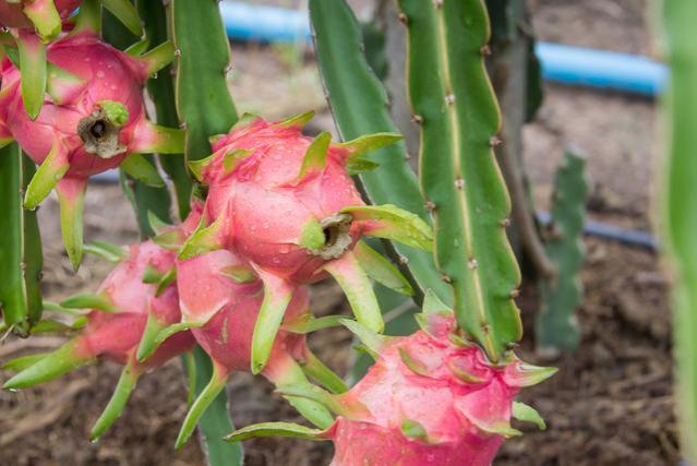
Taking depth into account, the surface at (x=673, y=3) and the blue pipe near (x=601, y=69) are one thousand seven hundred thirty-eight millimetres apart.
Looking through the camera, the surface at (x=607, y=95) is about two thousand five hundred six millimetres away.
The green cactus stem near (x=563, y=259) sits one thousand seven hundred thirty-four millimetres from the camera.
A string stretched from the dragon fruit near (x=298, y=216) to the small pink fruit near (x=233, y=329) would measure ninety-four millimetres.
